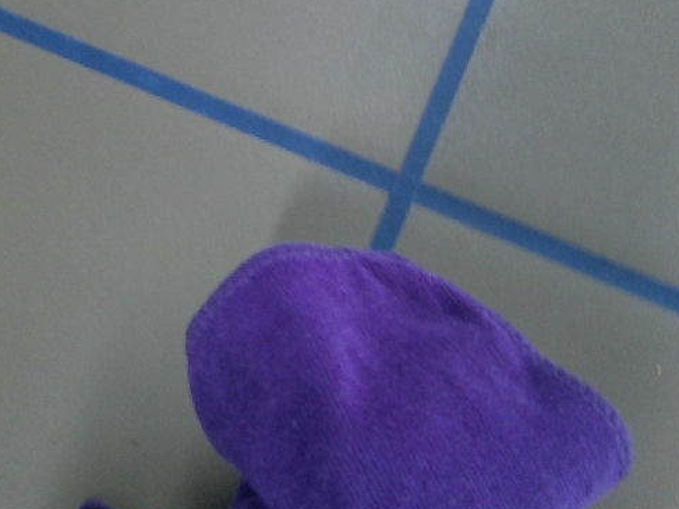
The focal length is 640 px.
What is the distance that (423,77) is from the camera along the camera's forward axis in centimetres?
28.3

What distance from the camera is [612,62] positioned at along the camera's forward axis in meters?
0.286

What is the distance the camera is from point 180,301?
0.882 ft

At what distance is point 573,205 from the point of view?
27.8 centimetres

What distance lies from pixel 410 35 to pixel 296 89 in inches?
2.23

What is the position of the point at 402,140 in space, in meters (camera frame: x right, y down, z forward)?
(0.027, -0.050, 0.280)

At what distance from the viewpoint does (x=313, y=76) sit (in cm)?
28.2

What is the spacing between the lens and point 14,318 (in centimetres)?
26.6

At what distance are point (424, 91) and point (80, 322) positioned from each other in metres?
0.177

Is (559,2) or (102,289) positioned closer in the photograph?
(102,289)

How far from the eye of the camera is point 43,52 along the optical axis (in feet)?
0.916

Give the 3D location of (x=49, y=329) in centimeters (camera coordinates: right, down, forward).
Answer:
(-12.1, 3.1, 26.6)

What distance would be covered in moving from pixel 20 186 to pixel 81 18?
8.0 centimetres

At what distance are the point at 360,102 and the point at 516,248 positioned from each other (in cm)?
9.2

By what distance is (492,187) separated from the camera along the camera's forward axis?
27.8 centimetres

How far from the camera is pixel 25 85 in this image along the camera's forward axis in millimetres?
277

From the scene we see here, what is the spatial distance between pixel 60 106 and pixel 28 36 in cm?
3.6

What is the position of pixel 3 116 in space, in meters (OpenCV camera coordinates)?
(-0.147, -0.060, 0.275)

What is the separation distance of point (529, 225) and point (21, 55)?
23.4cm
